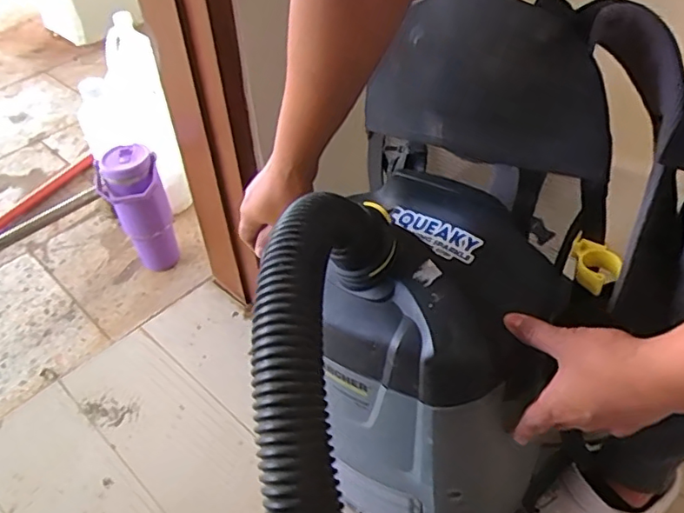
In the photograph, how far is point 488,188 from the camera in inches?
31.43

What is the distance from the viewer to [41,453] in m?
0.751

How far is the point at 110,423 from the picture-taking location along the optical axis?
2.595 ft

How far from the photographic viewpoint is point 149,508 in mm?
698

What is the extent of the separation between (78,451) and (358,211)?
1.947 ft

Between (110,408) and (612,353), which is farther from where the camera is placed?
(110,408)

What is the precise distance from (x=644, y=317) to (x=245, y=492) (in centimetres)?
49.5

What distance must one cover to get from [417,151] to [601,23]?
199 mm

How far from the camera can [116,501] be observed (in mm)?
706

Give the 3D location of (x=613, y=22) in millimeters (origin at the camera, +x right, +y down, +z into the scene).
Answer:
(203, -176, 441)

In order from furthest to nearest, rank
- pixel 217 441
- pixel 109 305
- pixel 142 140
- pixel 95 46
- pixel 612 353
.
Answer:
pixel 95 46 → pixel 142 140 → pixel 109 305 → pixel 217 441 → pixel 612 353

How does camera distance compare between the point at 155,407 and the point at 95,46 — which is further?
the point at 95,46

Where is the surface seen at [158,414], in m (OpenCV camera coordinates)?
(-0.267, 0.230, 0.800)

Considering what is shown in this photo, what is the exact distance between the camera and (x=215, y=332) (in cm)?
91.4

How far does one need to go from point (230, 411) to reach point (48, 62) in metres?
1.410

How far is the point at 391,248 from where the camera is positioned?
441mm

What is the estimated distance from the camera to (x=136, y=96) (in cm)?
122.3

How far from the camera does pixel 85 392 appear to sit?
0.823 metres

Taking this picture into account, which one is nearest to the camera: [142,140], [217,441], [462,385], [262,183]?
[462,385]

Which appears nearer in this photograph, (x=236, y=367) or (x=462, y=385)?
(x=462, y=385)

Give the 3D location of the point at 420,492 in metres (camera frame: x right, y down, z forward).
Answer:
(0.070, 0.213, 0.515)

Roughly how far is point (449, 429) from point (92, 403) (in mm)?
586

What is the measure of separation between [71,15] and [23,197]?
1.325 meters
